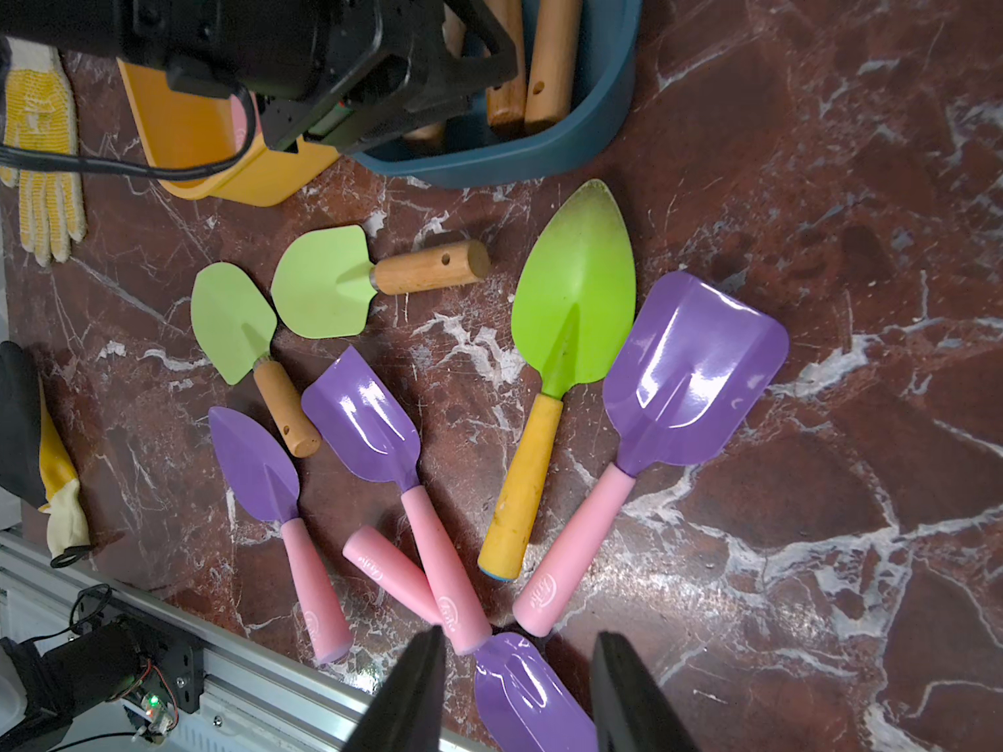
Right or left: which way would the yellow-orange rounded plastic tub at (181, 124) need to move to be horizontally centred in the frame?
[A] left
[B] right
[B]

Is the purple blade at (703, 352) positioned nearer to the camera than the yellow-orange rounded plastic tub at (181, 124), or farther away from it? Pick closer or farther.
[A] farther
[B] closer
[B]

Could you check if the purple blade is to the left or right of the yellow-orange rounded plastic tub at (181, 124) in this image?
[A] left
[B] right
[B]

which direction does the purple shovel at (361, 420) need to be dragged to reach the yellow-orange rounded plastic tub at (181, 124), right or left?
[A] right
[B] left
[B]

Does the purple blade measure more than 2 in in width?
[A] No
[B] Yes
[B]

